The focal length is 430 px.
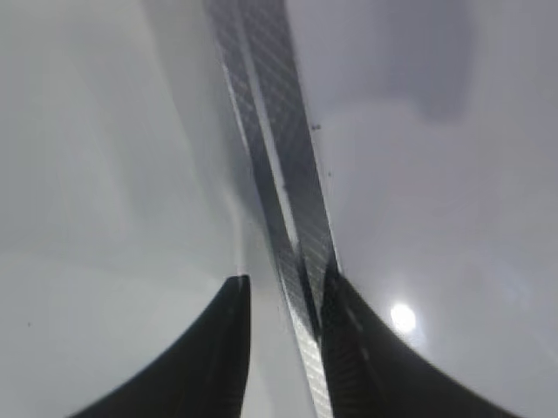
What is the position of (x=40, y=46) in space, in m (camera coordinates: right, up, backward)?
(-0.066, 0.041, -0.119)

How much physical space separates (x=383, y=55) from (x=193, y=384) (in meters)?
0.097

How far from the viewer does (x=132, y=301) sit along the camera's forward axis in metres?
0.147

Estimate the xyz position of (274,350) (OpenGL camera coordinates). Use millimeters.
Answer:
(-2, -55, -152)

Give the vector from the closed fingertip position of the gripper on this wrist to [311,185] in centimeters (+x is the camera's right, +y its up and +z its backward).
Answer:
(0.7, 3.8, -0.7)

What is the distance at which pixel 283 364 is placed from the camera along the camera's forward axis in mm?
154

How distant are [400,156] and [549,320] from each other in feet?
0.270

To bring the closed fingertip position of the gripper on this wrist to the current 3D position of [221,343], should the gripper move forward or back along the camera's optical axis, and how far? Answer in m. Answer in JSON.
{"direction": "back", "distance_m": 0.037}

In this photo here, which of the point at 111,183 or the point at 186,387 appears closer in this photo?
the point at 186,387

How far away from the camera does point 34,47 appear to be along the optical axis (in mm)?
119

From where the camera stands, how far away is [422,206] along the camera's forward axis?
0.135 metres

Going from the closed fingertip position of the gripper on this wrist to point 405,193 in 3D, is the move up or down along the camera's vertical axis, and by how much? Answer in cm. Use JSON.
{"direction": "up", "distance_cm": 3.6}

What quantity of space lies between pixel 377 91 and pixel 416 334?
0.086 metres

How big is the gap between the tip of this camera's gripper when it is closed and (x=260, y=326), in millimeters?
32

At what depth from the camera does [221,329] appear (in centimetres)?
8.8

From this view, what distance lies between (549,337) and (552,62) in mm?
95

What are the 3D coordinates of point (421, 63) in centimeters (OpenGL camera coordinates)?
(4.0, 3.7, -12.2)

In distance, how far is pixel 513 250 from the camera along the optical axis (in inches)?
5.60

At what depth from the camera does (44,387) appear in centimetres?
15.8

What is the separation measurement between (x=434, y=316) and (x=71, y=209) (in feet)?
0.410

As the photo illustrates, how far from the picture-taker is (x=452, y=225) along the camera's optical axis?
138mm

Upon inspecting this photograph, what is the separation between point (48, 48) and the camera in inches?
4.70

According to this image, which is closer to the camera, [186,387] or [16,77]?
[186,387]

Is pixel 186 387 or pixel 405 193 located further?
pixel 405 193
